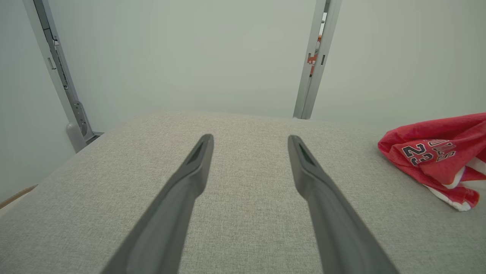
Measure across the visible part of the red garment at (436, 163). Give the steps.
Real span ≈ 11.8 cm
Edge pixels: (430, 120), (442, 199)
Apparent span = √((442 - 430)² + (199 - 120)²) = 80 px
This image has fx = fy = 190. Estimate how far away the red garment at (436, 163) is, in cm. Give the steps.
Distance = focal length × real span / apparent span = 190 × 11.8 / 80 = 28.0 cm
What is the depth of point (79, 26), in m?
0.67
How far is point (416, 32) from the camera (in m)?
0.61
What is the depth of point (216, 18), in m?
0.64
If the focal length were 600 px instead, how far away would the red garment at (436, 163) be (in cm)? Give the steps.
Distance = focal length × real span / apparent span = 600 × 11.8 / 80 = 88.5 cm
